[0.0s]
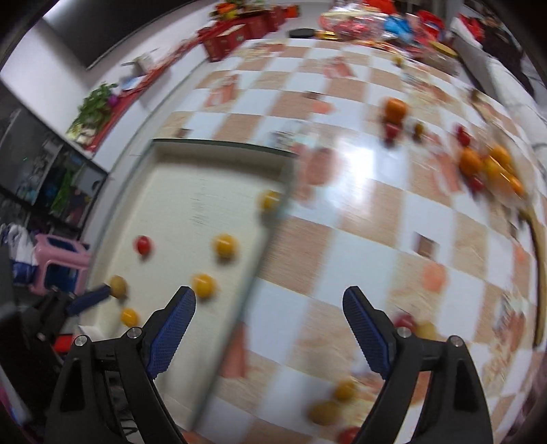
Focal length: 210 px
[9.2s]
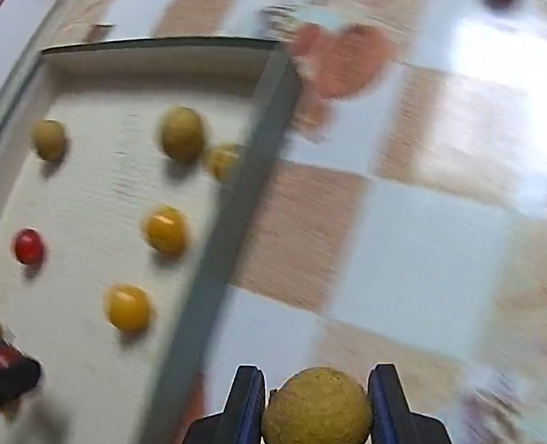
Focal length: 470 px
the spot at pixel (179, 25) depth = 0.304 m.
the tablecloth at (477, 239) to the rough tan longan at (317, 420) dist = 0.119 m.
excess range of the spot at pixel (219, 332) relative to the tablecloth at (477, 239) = 0.030 m.
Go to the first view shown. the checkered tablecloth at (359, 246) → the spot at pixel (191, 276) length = 0.164 m.
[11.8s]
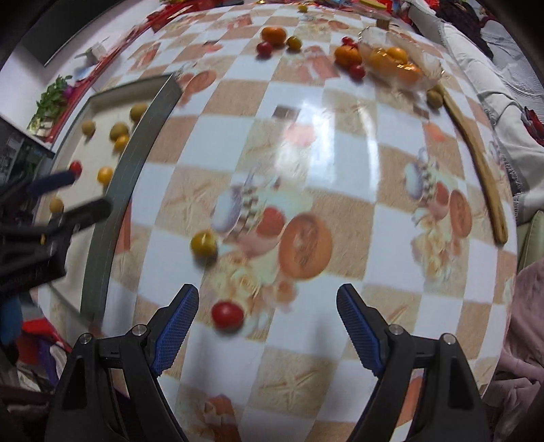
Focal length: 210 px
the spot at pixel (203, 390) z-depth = 0.141 m.
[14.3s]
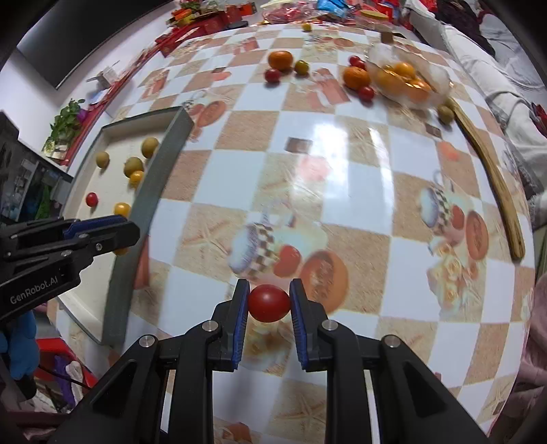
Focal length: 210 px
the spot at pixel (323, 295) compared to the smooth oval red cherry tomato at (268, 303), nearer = The smooth oval red cherry tomato at (268, 303).
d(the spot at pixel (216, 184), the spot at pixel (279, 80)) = 0.183 m.
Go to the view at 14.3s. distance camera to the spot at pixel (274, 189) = 0.189 m.
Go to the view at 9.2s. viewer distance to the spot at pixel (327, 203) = 0.213 m.
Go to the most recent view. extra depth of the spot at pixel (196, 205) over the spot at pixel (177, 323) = 0.031 m.
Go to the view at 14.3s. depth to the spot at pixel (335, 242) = 0.164 m.
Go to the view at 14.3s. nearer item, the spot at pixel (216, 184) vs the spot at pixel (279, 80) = The spot at pixel (216, 184).
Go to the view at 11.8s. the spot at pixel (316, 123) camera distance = 0.182 m.
